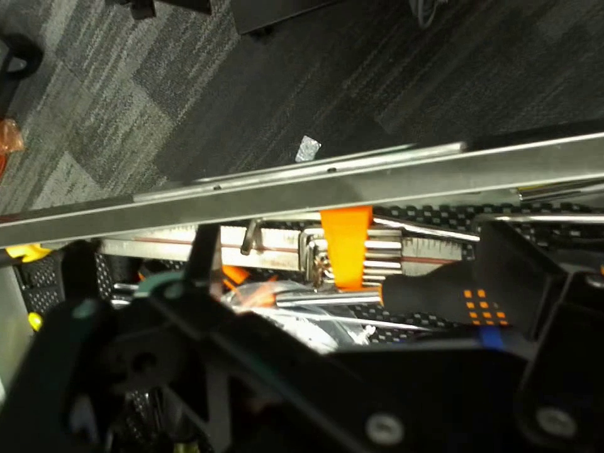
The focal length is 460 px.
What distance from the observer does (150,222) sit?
0.952 ft

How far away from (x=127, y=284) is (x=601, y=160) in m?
0.314

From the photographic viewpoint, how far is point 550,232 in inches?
10.03

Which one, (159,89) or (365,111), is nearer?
(365,111)

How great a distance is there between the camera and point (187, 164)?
1289 mm

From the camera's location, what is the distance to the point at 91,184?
1.447 metres

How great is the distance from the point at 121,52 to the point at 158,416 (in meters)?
1.176

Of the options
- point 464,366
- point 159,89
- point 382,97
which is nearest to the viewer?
point 464,366

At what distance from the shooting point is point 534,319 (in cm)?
12.4

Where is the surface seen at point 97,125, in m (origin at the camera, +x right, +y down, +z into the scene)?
(-0.620, -0.306, 1.373)

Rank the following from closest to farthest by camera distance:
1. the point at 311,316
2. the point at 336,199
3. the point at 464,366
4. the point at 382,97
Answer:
the point at 464,366, the point at 336,199, the point at 311,316, the point at 382,97

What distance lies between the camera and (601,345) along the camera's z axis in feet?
0.279

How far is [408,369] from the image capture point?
0.088 m

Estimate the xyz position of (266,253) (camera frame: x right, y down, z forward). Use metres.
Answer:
(-0.025, 0.019, 0.315)

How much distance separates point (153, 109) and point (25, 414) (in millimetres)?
1317

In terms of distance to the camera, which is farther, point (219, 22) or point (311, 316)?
point (219, 22)

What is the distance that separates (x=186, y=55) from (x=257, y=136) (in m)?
0.287

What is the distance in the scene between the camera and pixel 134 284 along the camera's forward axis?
35.7 cm

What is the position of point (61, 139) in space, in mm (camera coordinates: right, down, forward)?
(-764, -275, 1440)

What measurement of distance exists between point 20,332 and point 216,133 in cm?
87.4

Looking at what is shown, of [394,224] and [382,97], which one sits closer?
[394,224]

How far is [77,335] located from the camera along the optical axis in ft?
0.301

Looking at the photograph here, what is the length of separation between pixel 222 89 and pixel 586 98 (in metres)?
0.802
